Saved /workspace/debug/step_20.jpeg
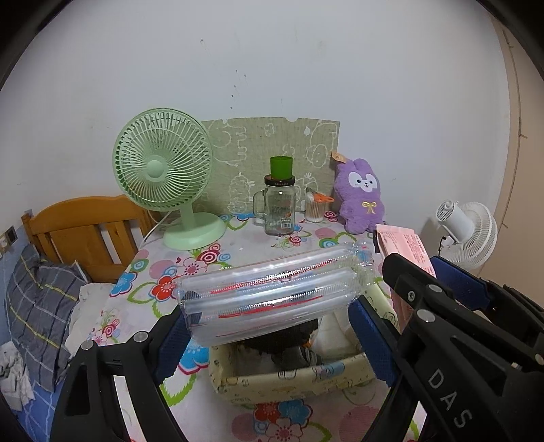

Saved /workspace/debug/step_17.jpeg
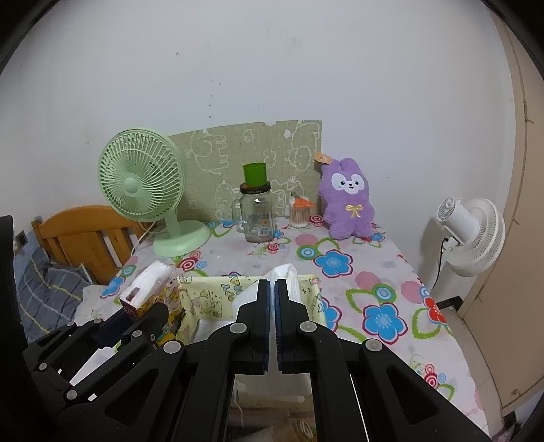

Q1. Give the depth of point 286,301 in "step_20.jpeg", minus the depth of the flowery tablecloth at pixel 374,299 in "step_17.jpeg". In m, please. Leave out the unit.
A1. -0.223

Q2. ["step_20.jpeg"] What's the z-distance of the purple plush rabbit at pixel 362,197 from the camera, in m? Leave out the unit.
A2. 0.505

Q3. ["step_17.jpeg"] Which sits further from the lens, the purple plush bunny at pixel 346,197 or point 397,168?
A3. point 397,168

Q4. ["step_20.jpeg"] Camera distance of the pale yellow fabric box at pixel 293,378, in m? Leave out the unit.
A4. 0.141

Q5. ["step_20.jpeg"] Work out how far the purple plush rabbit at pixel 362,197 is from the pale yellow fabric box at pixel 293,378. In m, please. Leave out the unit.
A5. 0.475

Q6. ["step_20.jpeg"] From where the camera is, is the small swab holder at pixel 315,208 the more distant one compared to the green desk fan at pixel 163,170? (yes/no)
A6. Yes

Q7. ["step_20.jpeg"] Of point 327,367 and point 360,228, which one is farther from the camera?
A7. point 360,228

